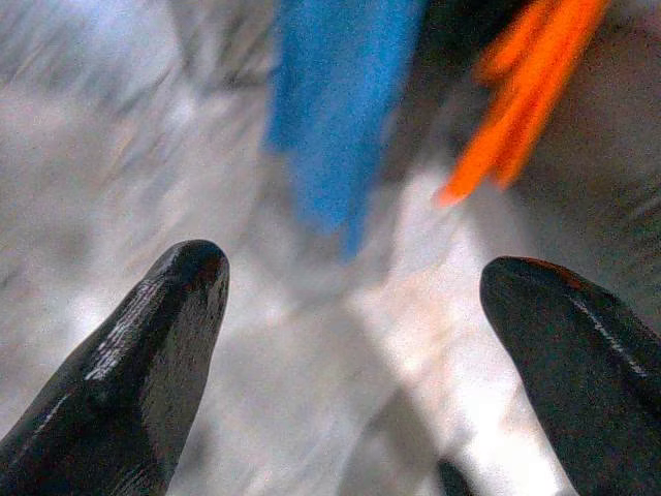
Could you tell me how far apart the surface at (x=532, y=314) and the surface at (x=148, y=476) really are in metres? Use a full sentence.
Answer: The Euclidean distance from the surface at (x=532, y=314) to the surface at (x=148, y=476) measures 0.075 m.
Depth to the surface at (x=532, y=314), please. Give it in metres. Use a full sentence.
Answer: In this image, the depth of the surface at (x=532, y=314) is roughly 0.084 m.
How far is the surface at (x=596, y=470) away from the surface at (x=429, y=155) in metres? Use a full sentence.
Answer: Taking depth into account, the surface at (x=596, y=470) and the surface at (x=429, y=155) are 0.967 m apart.
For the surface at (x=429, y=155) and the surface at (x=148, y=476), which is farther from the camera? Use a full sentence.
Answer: Between the surface at (x=429, y=155) and the surface at (x=148, y=476), the greater distance from the camera belongs to the surface at (x=429, y=155).
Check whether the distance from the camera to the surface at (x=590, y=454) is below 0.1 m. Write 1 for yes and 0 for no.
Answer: 1
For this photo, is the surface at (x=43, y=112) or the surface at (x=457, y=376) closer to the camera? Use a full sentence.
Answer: Of the surface at (x=43, y=112) and the surface at (x=457, y=376), the lower depth value goes to the surface at (x=457, y=376).
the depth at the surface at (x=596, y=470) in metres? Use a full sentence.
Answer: The z-distance from the camera to the surface at (x=596, y=470) is 0.067 m.
